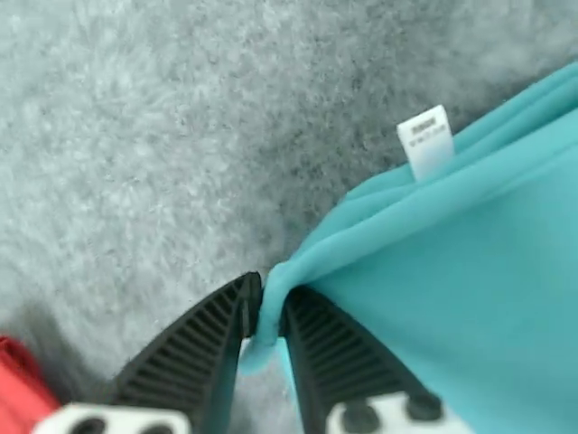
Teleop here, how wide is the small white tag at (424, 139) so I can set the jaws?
1.4 cm
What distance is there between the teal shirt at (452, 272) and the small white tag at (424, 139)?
4.1 cm
